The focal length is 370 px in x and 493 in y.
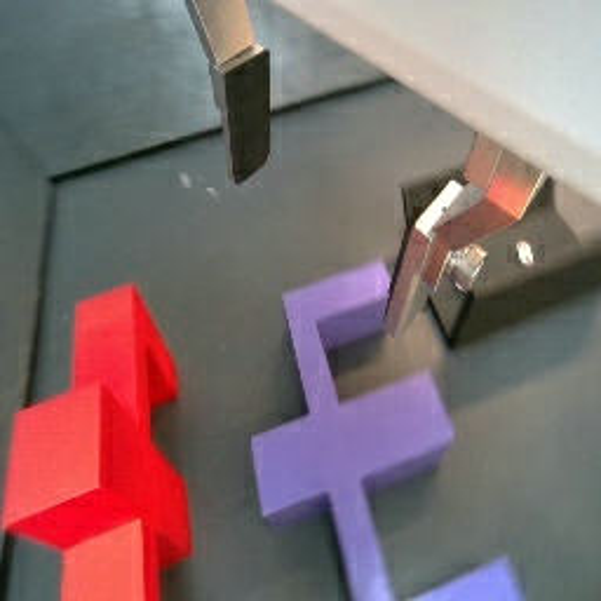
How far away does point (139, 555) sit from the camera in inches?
5.41

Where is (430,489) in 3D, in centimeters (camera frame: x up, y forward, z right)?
(-7.8, 20.4, 7.7)

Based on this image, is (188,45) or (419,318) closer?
(419,318)

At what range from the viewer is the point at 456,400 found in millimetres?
226

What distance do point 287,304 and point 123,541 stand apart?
12.8 centimetres

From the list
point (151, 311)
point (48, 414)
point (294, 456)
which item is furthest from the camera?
point (151, 311)

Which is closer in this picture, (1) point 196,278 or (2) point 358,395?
(2) point 358,395

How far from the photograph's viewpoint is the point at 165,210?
0.318 metres

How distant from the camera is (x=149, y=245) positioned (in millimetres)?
301

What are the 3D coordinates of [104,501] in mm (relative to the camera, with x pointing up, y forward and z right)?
(-51, 124, -64)

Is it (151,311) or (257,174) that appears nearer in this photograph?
(151,311)

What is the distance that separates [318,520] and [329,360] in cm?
7.5

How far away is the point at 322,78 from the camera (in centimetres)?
36.5

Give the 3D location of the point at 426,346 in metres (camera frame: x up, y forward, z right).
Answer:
(-0.021, 0.243, 0.088)

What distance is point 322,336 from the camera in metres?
0.235

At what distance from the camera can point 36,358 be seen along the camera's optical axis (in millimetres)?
259

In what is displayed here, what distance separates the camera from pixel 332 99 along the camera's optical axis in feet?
1.228

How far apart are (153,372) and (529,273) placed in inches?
8.59

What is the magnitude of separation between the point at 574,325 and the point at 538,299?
0.038 meters

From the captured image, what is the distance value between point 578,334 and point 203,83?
34.1 centimetres

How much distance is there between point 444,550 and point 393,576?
2.9 cm

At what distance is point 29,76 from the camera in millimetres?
324

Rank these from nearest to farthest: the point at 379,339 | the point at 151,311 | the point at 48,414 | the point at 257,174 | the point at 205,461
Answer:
the point at 48,414 → the point at 205,461 → the point at 379,339 → the point at 151,311 → the point at 257,174
